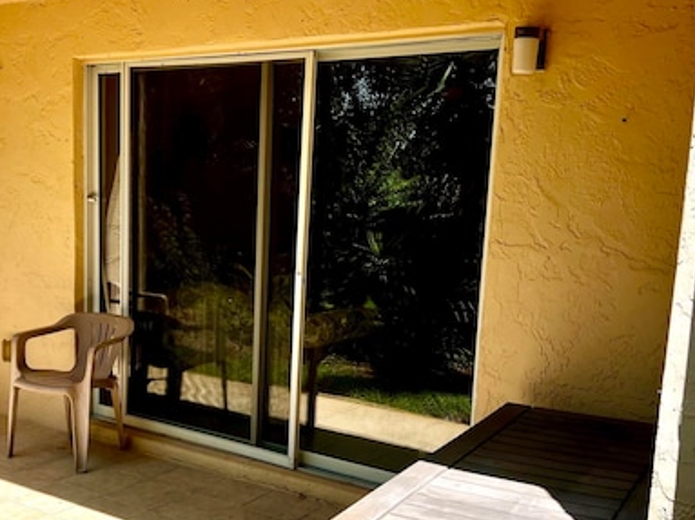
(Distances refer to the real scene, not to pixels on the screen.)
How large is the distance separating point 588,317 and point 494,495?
4.34 feet

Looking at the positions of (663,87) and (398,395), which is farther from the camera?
(398,395)

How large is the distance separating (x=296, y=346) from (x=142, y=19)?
2.12 meters

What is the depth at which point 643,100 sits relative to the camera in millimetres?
3385

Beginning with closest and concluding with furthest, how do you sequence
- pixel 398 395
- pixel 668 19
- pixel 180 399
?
pixel 668 19 → pixel 398 395 → pixel 180 399

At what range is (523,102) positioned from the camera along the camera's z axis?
3654 millimetres

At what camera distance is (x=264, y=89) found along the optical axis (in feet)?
14.7

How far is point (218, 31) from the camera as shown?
4494 millimetres

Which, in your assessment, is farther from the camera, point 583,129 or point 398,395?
point 398,395

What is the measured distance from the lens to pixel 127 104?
504 cm

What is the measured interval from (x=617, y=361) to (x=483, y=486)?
47.9 inches

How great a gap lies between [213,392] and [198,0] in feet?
7.36

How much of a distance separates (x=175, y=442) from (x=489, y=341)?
217 centimetres

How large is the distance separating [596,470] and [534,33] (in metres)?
1.84

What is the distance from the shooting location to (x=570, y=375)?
3.57 metres

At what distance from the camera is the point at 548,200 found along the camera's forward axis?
361 cm

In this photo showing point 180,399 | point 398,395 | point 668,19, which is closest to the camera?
point 668,19

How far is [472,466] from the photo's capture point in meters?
2.70

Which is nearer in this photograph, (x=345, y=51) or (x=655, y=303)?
(x=655, y=303)

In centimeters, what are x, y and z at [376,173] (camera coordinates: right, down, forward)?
(14, -44, 419)

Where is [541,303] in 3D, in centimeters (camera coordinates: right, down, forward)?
(85, 20, 364)

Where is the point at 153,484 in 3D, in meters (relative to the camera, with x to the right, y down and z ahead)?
(-1.10, 1.27, 4.45)

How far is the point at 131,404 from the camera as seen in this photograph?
204 inches
